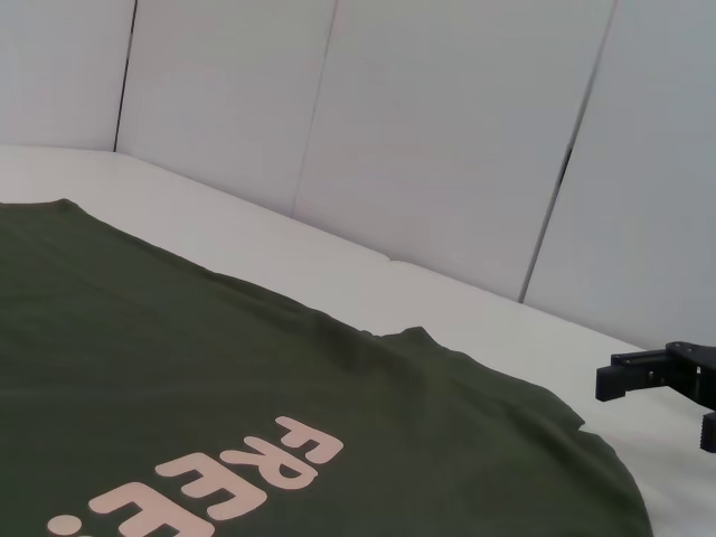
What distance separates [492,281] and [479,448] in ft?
1.51

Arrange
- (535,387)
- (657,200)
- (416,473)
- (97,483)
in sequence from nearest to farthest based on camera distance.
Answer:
(97,483) < (416,473) < (535,387) < (657,200)

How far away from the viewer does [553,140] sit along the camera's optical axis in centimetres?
81.3

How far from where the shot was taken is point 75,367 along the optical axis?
41.7cm

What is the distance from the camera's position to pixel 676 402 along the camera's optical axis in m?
0.64

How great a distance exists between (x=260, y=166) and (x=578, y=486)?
73.4 cm

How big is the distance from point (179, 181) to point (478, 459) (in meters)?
0.77

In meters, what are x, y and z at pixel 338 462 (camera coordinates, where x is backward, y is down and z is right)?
(-0.386, 0.107, -0.007)

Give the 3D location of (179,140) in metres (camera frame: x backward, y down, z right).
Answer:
(-1.103, -0.214, -0.275)

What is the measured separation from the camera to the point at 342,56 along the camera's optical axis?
93.8 cm

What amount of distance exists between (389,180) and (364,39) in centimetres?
19.1

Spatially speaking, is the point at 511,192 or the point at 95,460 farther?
the point at 511,192

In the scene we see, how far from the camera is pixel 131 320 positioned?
19.95 inches

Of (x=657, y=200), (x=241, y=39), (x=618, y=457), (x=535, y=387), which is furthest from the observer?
(x=241, y=39)

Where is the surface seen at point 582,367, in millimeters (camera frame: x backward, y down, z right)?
(-672, 93, 228)

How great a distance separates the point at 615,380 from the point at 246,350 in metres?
0.26

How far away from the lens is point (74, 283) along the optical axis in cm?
54.7

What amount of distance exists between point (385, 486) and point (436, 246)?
564 millimetres

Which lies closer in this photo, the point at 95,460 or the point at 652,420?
the point at 95,460

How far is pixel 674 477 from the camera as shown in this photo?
47.7 centimetres

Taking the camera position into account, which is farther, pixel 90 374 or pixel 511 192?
pixel 511 192

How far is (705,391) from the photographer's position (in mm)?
432

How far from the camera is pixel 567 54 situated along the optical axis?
2.595 ft
